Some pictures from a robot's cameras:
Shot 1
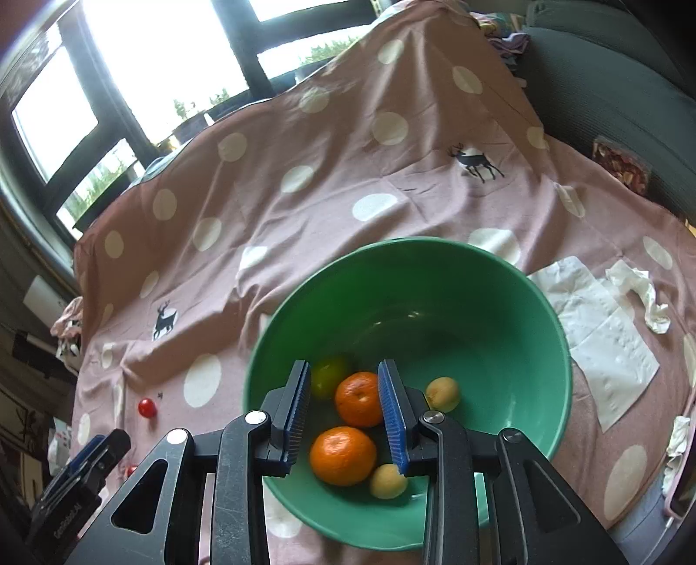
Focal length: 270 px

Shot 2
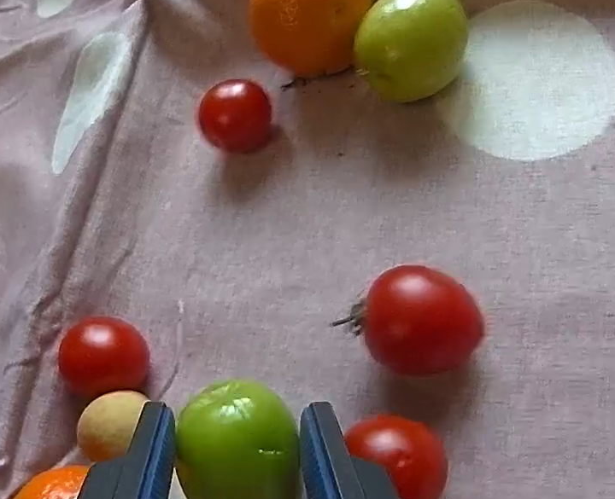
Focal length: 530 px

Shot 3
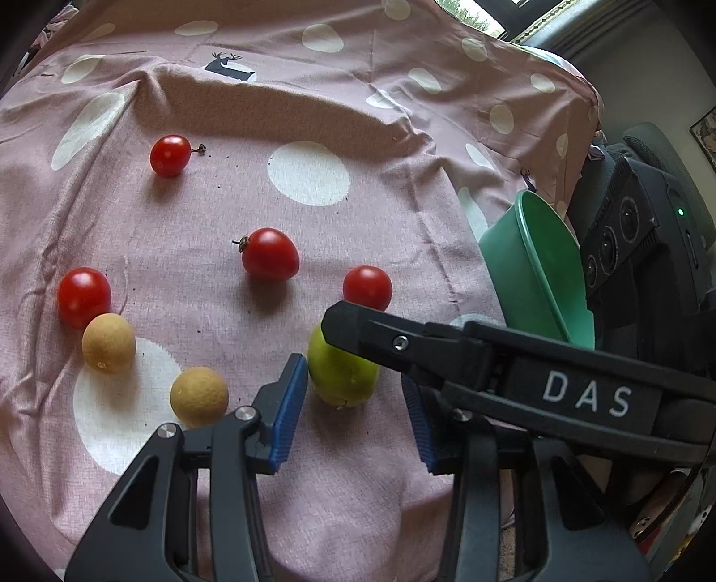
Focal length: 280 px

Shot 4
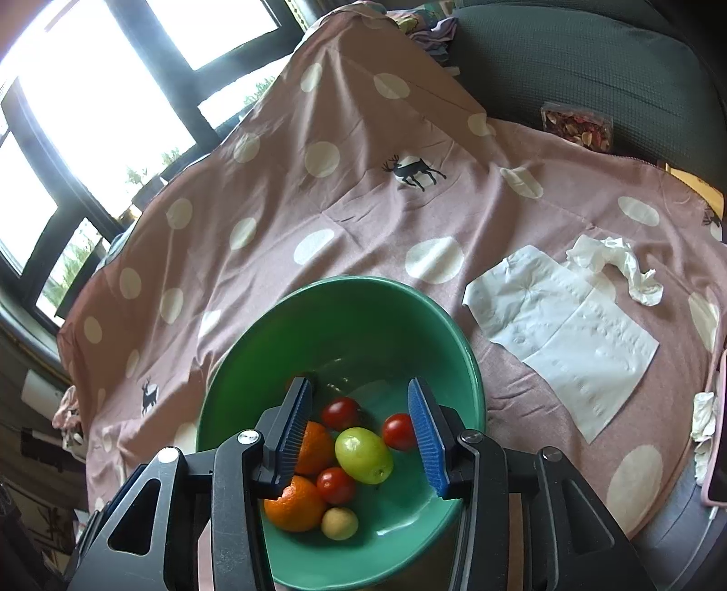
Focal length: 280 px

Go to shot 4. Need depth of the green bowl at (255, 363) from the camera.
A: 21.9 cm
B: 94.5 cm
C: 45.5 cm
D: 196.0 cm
A
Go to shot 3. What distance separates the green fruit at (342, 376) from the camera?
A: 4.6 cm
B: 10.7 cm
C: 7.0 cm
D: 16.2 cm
B
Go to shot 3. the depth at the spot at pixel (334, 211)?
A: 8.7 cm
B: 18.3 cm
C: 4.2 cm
B
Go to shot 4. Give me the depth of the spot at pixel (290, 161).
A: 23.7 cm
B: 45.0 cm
B
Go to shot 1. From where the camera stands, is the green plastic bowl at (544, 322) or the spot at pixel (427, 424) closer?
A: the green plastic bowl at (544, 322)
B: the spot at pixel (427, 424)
B
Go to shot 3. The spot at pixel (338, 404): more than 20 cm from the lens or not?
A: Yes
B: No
B
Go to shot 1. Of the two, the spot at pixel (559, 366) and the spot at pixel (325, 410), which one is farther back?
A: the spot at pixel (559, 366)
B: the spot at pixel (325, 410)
B
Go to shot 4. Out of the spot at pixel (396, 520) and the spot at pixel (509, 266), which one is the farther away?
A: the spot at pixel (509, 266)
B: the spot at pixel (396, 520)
A
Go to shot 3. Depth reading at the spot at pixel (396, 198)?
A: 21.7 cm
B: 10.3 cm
A
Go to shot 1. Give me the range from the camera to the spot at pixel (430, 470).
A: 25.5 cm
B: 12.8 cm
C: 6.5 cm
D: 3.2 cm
C
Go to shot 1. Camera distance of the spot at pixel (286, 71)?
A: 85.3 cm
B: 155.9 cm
A
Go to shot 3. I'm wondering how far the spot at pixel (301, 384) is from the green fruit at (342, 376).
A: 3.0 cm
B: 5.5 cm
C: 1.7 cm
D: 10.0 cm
C
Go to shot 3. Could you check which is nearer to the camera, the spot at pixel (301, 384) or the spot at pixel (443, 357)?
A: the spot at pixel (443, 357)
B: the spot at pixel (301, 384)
A
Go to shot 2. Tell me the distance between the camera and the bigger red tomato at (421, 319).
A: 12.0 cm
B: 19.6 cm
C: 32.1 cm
A
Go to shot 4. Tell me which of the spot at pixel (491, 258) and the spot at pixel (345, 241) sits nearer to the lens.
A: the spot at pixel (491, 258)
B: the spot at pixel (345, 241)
A
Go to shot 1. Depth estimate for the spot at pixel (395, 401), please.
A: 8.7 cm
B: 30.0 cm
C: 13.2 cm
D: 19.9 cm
A
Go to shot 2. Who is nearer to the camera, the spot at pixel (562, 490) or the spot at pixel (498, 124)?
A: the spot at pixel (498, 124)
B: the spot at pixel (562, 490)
B
